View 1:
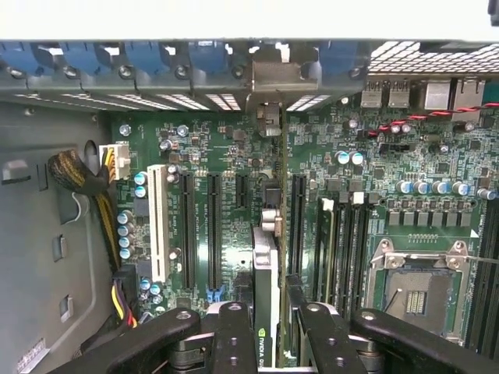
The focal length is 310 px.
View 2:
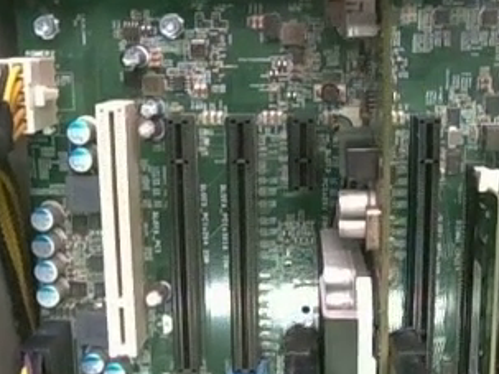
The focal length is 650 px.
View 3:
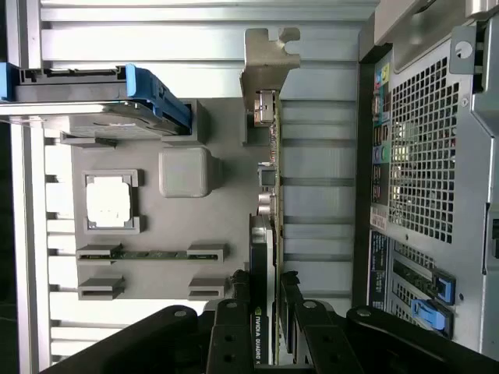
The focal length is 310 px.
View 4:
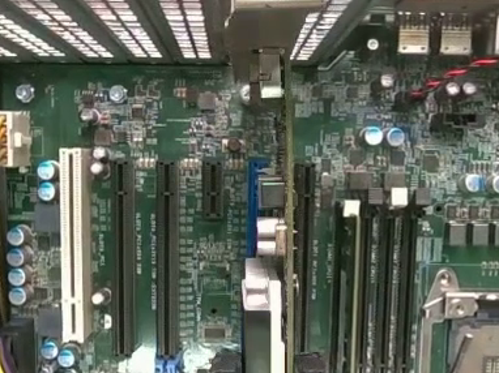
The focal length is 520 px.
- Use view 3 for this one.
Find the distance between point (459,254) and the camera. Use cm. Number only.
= 16.8
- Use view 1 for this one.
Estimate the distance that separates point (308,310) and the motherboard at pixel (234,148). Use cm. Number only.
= 14.0
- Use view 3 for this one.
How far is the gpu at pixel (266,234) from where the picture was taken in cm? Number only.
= 14.6
